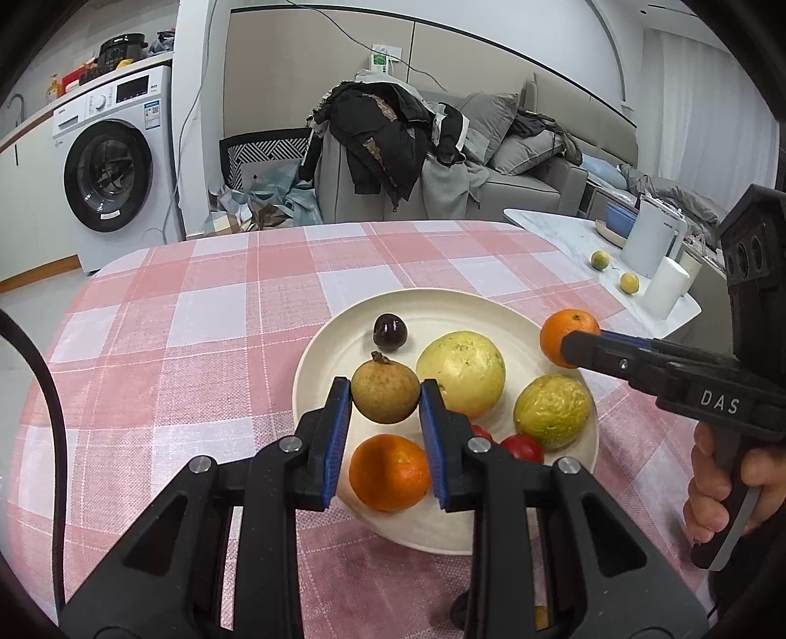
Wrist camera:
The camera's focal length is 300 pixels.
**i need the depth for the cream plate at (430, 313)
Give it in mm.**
Along the camera's viewing axis, the cream plate at (430, 313) is 244 mm out.

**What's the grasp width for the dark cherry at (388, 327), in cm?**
The real-world width of the dark cherry at (388, 327) is close to 2.4 cm.

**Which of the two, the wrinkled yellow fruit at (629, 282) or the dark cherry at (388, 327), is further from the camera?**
Depth comparison of the wrinkled yellow fruit at (629, 282) and the dark cherry at (388, 327): the farther is the wrinkled yellow fruit.

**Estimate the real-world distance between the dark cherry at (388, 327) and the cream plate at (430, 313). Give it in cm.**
The real-world distance between the dark cherry at (388, 327) and the cream plate at (430, 313) is approximately 4.9 cm.

